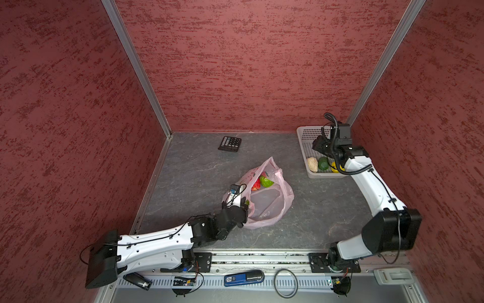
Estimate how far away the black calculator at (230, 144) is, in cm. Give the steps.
Edges: (220, 142), (240, 145)
Real size ≈ 12.6 cm
Apparent size = √((240 - 220)² + (145 - 142)²) = 20 px
Focal length ≈ 180 px
Distance = focal length × real size / apparent size = 180 × 12.6 / 20 = 113.4 cm
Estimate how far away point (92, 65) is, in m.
0.664
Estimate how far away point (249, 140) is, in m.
1.212
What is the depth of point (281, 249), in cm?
80.0
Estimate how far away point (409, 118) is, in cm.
76.8
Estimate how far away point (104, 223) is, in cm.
71.4
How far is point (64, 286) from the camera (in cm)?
56.0
